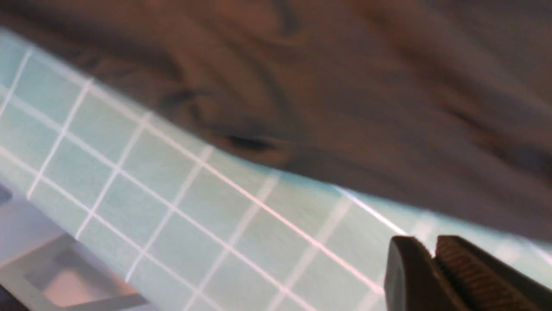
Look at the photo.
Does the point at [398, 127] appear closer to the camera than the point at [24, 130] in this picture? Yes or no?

Yes.

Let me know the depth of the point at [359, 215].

264 millimeters.

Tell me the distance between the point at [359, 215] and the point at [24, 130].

263 millimeters.

